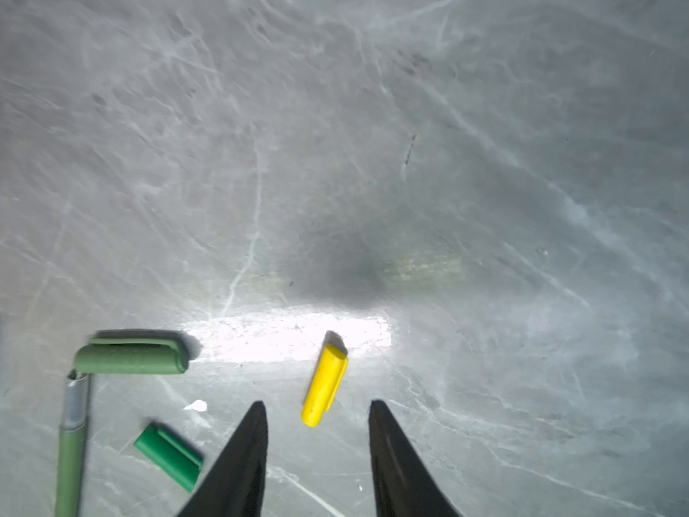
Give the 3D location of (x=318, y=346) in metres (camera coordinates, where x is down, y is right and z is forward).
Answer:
(0.044, -0.015, 0.156)

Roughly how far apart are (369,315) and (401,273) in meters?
0.027

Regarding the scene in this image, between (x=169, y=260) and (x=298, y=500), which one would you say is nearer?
(x=169, y=260)

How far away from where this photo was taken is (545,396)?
0.544ft

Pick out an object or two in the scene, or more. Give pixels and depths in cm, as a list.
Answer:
- dark green pen (70,448): 15.3 cm
- bright green cap (169,457): 15.7 cm
- yellow pen cap (325,384): 15.0 cm
- dark green cap (132,355): 14.3 cm

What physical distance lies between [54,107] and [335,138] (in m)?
0.137

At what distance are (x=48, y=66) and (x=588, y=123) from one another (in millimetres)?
250

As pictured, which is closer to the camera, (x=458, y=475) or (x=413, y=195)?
(x=413, y=195)

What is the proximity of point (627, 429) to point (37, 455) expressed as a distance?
13.48 inches

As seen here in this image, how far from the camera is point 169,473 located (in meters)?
0.157

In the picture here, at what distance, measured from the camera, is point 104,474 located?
0.169m

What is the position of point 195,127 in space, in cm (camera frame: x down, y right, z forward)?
(-5.8, -7.2, 13.1)

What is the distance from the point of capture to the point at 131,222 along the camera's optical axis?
138 mm

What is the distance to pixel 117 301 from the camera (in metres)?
0.147

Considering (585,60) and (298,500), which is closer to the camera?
(585,60)

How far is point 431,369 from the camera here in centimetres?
16.1

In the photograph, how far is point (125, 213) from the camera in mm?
137

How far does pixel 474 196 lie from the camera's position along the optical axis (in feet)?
0.468
